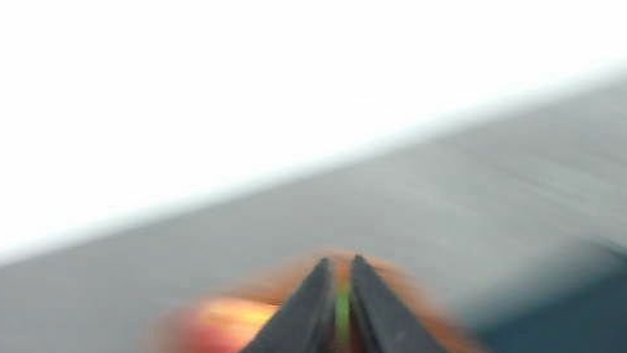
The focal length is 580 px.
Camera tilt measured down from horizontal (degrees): 30
